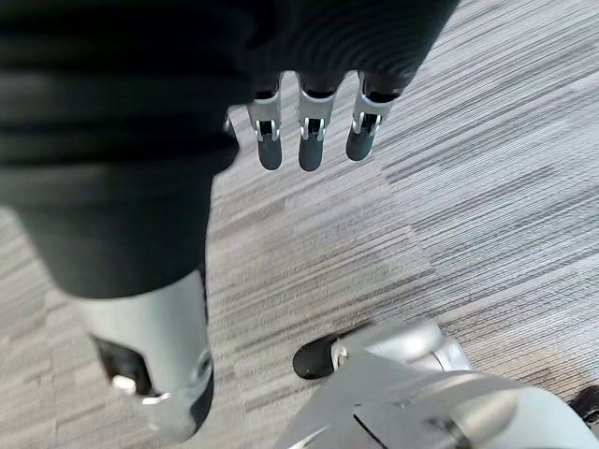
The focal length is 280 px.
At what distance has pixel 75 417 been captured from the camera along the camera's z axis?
0.636 meters

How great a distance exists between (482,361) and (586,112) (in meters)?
0.504

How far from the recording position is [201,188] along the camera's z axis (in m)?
0.063

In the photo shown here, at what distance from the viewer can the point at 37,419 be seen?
660 mm

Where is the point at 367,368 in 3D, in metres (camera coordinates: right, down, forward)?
(0.080, 0.141, 0.300)

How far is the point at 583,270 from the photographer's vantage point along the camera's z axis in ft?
1.545

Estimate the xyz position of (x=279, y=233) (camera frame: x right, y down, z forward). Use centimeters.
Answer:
(-2.8, -0.4, 63.0)

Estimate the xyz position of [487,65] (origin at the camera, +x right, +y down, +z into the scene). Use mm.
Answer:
(415, -360, 596)

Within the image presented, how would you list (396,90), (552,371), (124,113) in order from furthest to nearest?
1. (552,371)
2. (396,90)
3. (124,113)

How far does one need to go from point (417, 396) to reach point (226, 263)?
514 mm

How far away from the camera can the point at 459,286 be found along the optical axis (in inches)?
20.37

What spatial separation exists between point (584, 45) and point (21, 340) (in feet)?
4.856

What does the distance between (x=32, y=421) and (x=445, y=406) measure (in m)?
0.938

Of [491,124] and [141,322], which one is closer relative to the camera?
[141,322]

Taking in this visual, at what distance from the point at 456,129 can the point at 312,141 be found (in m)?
0.551

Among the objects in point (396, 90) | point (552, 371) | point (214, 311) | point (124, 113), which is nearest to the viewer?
point (124, 113)

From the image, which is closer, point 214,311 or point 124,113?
point 124,113

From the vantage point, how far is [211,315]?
623mm

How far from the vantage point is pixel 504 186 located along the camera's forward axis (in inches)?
21.01

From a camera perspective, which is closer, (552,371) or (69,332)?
(552,371)

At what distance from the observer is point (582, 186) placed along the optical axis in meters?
0.495

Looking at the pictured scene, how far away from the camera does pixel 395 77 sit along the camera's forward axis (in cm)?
9.5

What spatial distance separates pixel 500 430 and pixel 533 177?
548 mm
